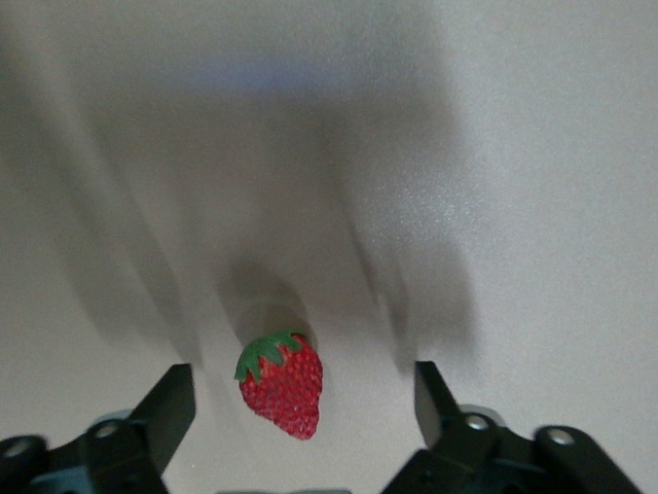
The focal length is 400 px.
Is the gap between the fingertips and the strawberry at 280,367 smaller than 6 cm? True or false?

true

